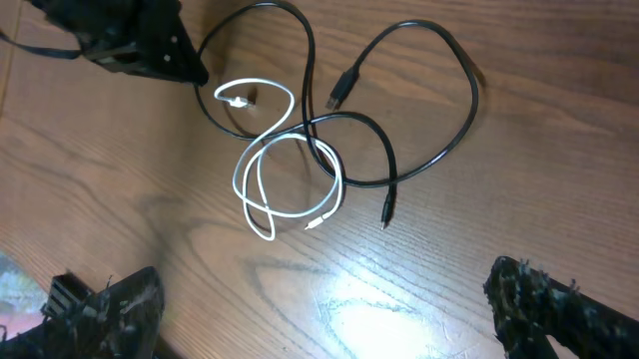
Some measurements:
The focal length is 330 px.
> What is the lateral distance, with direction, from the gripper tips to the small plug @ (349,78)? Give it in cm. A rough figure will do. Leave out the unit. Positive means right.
3
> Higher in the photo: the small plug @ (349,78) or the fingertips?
the small plug @ (349,78)
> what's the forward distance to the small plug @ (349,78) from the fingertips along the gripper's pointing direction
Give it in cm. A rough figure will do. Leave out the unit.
25
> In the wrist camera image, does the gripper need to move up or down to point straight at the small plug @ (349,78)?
up
